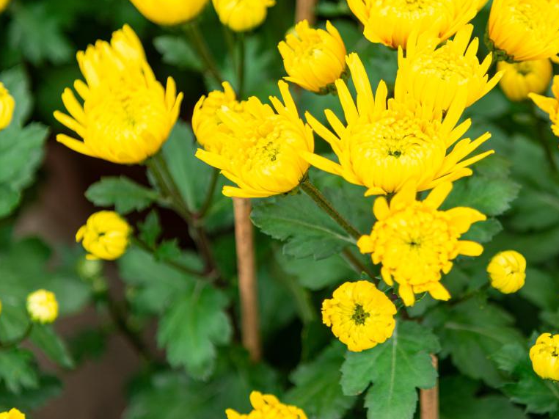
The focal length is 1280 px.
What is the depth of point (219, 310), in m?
0.537
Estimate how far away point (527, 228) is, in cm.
56.3
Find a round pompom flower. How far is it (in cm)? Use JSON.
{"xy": [359, 315], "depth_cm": 43.4}
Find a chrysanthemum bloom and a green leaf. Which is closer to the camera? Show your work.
Chrysanthemum bloom: pixel (394, 139), depth ≈ 42.6 cm
Green leaf: pixel (195, 330), depth ≈ 53.0 cm
Compare the depths: 42.6 < 53.0
Closer: chrysanthemum bloom
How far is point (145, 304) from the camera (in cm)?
57.3
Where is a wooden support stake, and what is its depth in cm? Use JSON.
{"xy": [248, 279], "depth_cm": 53.2}
